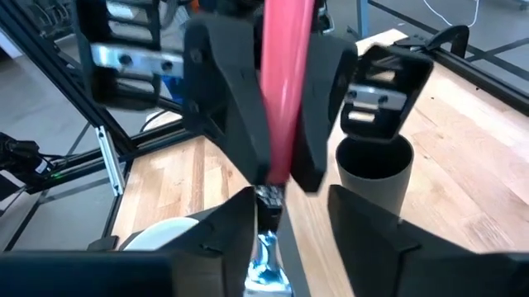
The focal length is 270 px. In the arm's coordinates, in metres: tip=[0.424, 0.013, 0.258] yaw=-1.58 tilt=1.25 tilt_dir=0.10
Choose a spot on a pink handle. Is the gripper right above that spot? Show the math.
Pink handle: at (278, 153)
Where the gripper would land: (291, 195)
Gap right in the image: about 0.002 m
Gap up in the image: about 0.000 m
Image right, in the arm's axes = (cos(yaw), sin(yaw)) = (cos(-1.58), sin(-1.58)) = (-0.009, -1.000)
Image up, in the arm's axes = (-sin(yaw), cos(yaw)) = (1.000, -0.009)
Move = gap right * image right + gap up * image up = 0.002 * (-0.009, -1.000) + 0.000 * (1.000, -0.009) = (0.000, -0.002) m
Goal = tip + move = (0.424, 0.013) + (0.000, -0.002) = (0.424, 0.011) m
Length of the move = sqrt(0.000^2 + (-0.002)^2) = 0.002 m
Lined up (within 0.02 m)? 0.002 < 0.02, so yes
